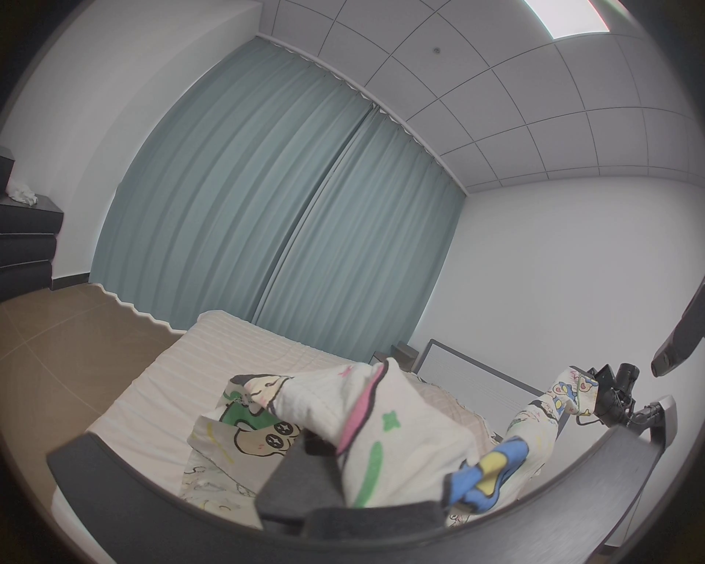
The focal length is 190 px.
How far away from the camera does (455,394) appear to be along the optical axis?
4.593 feet

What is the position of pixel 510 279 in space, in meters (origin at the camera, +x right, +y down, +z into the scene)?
(1.489, -0.020, 1.471)

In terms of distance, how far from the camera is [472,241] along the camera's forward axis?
2042 millimetres

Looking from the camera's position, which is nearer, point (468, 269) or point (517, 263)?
point (517, 263)

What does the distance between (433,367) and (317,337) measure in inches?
47.80

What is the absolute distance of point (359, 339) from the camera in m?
1.952

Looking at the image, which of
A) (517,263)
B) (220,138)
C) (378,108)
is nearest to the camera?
(220,138)

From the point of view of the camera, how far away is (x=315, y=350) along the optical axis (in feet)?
4.690

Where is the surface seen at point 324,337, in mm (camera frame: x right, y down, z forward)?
(-271, 546, 1782)

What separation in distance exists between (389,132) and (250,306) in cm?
227.0

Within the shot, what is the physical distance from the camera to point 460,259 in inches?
82.34

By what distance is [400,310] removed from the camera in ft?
6.958

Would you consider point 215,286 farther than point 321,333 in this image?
No

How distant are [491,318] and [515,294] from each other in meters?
0.309

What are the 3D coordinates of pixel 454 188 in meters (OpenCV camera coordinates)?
(1.420, -1.295, 2.283)

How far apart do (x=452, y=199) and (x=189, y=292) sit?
10.188 ft

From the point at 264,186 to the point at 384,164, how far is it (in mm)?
1225

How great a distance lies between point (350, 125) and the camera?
61.89 inches

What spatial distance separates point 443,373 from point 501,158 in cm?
239.8

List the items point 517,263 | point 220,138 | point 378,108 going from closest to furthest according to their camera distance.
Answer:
point 220,138 → point 517,263 → point 378,108

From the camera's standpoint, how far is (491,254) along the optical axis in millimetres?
1746

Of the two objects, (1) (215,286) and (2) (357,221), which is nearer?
(1) (215,286)

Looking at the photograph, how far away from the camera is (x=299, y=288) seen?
1.619 m
